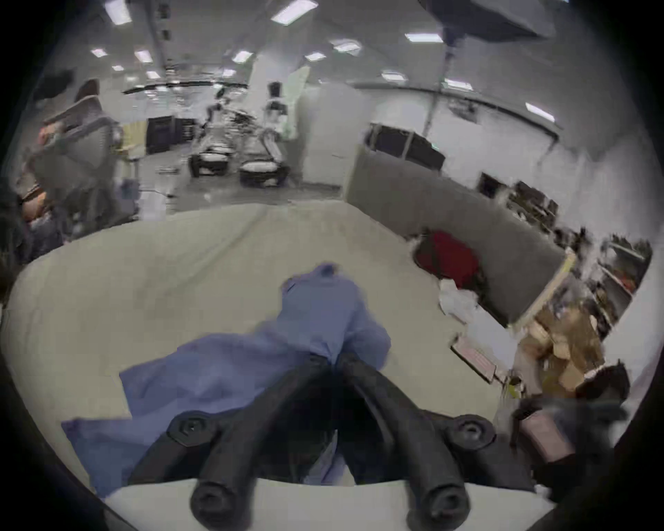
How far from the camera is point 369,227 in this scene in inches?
36.45

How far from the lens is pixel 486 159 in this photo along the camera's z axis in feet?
11.602

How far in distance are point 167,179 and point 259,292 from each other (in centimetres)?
351.2

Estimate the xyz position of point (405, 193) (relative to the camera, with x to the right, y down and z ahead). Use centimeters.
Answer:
(32.3, -32.2, 80.3)

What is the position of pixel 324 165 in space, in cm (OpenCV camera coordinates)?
(-13.3, -162.4, 292.6)

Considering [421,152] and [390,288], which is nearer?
[390,288]

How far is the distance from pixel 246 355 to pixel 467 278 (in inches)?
28.27

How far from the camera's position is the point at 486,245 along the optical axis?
584mm

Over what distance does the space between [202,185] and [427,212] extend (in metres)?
2.869

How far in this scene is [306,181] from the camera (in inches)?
116.77

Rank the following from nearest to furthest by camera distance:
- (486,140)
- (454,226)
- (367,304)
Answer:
(367,304) < (454,226) < (486,140)

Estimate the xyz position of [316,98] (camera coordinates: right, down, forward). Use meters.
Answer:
(-0.219, -2.365, 2.121)

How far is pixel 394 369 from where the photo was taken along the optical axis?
359 millimetres

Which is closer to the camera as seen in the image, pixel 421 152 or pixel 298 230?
pixel 298 230

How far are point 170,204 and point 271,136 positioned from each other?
1594 mm

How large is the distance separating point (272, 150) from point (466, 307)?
9.431 feet

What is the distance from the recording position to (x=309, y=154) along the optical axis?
2.684 metres

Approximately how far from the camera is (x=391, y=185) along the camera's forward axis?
0.844 metres

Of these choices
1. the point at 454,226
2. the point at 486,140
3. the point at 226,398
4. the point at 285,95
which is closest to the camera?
the point at 226,398

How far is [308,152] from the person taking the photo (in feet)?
8.728

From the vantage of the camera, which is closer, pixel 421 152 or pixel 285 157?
pixel 285 157

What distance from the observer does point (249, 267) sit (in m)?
0.505

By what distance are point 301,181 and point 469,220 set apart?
9.125 feet
